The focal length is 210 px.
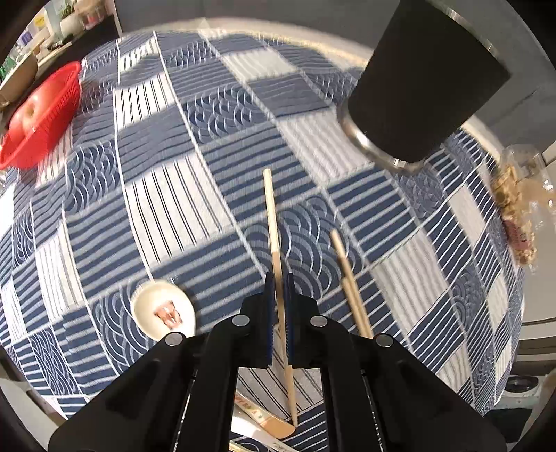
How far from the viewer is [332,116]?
19.8 cm

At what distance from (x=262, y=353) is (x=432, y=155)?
0.284m

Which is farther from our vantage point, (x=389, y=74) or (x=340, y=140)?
(x=340, y=140)

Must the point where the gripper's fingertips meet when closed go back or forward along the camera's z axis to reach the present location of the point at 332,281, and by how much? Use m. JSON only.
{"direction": "forward", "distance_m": 0.019}

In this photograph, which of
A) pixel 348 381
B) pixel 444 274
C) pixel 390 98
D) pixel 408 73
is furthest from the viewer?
pixel 444 274

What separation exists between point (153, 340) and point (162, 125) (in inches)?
7.35

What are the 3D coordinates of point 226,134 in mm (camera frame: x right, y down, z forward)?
(-45, -81, 173)

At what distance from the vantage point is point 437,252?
171 millimetres

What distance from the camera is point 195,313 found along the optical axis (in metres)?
0.130

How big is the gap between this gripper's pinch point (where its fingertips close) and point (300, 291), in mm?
24

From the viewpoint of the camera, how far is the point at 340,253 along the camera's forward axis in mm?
153

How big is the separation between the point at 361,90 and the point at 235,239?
17.2 cm

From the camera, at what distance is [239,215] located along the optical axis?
0.154m

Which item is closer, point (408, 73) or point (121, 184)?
point (408, 73)

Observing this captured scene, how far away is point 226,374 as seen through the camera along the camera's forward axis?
5.1cm

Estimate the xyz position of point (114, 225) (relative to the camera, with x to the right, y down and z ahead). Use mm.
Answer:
(-131, -1, 136)

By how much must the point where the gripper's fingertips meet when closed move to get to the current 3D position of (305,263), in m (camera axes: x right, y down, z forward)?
(0.020, -0.008, 0.020)

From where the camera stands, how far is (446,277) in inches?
6.50

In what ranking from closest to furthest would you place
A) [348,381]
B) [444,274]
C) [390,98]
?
[348,381], [390,98], [444,274]

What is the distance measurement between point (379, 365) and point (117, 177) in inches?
8.60

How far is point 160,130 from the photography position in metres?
0.166

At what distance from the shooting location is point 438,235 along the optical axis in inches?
6.95

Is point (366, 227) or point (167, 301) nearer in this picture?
point (167, 301)

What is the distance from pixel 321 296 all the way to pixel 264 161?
4.47 inches

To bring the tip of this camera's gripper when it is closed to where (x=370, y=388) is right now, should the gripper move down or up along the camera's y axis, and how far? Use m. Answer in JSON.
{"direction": "down", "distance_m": 0.022}

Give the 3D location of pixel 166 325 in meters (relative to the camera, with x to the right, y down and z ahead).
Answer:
(-0.075, 0.068, 0.120)
